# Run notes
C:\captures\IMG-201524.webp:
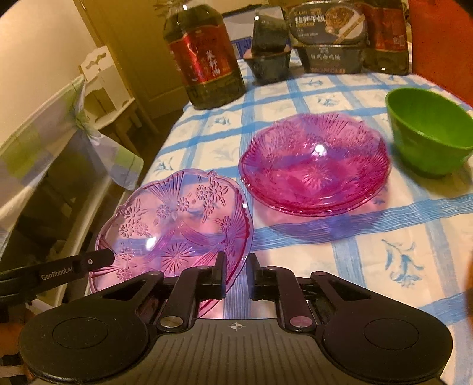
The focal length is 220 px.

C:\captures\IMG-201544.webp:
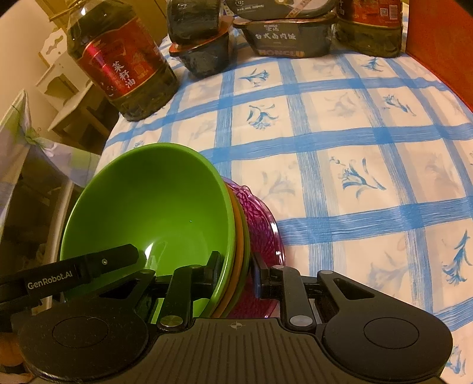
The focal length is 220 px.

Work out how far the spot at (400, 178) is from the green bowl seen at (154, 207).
26.6 centimetres
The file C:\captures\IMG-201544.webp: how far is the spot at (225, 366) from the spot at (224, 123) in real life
33.3 centimetres
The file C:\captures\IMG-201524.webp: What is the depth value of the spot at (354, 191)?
22.5 centimetres
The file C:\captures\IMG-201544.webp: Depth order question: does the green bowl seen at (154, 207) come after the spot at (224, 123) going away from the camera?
nope
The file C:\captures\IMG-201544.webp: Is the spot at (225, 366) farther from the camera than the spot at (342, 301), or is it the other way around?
the spot at (342, 301)
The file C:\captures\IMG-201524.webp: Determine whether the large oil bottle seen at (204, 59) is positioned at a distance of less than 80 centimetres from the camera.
yep
